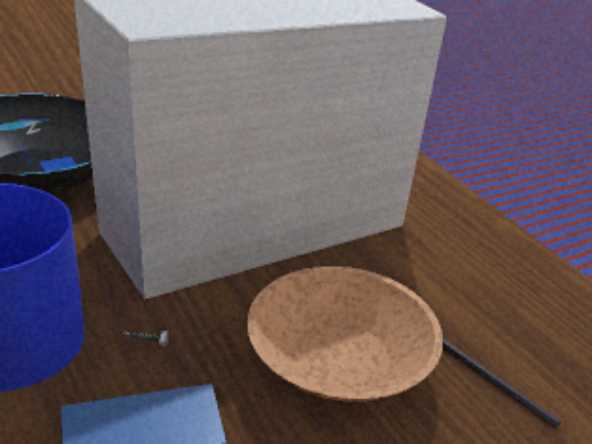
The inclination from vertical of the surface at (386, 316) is 45 deg.
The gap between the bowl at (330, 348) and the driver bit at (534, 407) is 0.8 in.
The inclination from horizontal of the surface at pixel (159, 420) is 0 deg.
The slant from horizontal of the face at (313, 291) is 49 deg.
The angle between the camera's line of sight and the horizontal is 33 deg.
